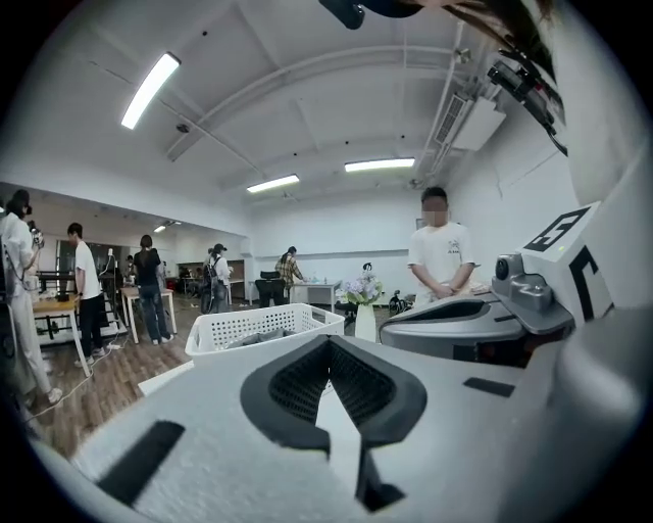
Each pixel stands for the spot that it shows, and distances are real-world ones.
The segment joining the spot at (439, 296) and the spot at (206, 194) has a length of 15.4 feet.
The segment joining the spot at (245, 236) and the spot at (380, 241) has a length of 13.1 feet.
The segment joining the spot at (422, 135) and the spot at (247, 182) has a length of 13.4 feet.
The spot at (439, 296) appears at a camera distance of 2.8 feet.
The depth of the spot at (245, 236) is 14.9 feet.
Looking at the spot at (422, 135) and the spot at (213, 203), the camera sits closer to the spot at (422, 135).
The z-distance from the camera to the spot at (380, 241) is 12.2 feet.
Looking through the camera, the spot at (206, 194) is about 10.1 feet away.
